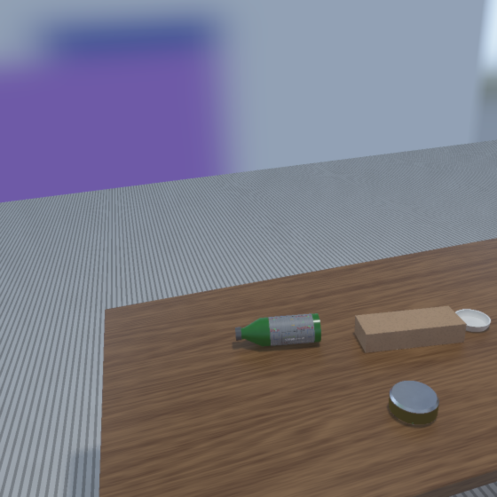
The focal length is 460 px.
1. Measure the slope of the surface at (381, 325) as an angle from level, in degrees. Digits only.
0
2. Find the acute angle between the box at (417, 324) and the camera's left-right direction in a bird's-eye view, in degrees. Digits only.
5
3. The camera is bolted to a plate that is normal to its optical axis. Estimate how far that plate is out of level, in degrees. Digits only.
67
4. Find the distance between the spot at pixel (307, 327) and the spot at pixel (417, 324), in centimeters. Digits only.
24.1
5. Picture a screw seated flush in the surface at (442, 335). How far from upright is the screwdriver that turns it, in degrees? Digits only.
90
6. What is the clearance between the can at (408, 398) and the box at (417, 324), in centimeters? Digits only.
13.8
